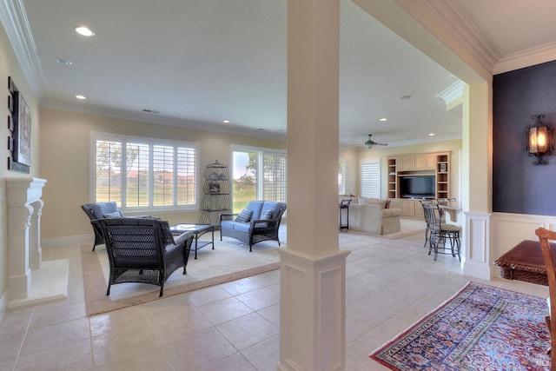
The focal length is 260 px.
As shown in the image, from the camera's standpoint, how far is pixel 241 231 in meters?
5.23

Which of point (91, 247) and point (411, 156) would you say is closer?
point (91, 247)

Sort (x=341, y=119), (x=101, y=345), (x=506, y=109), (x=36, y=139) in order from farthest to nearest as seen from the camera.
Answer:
(x=341, y=119)
(x=36, y=139)
(x=506, y=109)
(x=101, y=345)

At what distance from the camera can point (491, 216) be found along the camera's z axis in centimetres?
364

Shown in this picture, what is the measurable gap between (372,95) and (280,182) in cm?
467

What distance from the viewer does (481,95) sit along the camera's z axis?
3615mm

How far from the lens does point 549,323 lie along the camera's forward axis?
1613 millimetres

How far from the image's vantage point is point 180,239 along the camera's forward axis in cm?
337

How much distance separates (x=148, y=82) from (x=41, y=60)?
1300 mm

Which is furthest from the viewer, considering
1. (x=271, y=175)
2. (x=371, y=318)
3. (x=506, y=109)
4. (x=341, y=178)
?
(x=341, y=178)

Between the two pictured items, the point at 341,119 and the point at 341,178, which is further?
the point at 341,178

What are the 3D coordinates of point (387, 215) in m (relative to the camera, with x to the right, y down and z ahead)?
(2.75, 0.75, 6.68)

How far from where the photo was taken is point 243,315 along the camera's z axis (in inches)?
103

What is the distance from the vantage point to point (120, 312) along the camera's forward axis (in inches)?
104

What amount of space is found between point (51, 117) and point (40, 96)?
53cm

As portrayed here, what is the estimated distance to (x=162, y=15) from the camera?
2.58 m

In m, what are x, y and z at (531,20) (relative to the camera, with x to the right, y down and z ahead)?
(2.57, -1.68, 2.69)

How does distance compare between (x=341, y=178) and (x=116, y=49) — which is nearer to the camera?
(x=116, y=49)

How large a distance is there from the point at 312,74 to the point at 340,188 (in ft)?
31.7

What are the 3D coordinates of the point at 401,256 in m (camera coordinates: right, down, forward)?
(2.19, 1.26, 4.68)

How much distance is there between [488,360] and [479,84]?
11.1ft

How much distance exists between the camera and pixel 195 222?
713 cm

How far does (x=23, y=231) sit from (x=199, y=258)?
2293 mm
